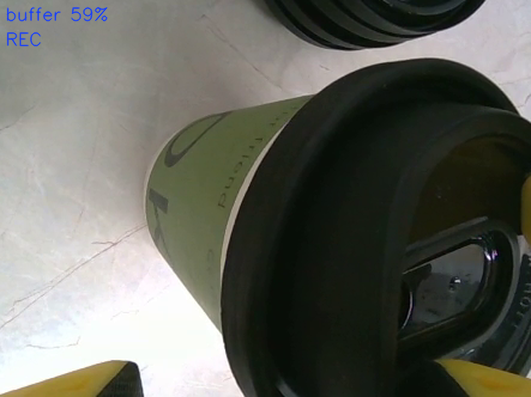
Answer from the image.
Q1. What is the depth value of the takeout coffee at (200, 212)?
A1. 10.9 cm

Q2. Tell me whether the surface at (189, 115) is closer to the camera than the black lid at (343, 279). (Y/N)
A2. N

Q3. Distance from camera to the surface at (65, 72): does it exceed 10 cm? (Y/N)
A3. Y

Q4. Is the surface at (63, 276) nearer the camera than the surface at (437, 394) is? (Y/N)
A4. N

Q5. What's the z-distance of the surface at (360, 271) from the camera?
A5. 7.1 cm

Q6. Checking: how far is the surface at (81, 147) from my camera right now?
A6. 16.4 cm

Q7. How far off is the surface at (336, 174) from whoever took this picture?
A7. 8.0 cm

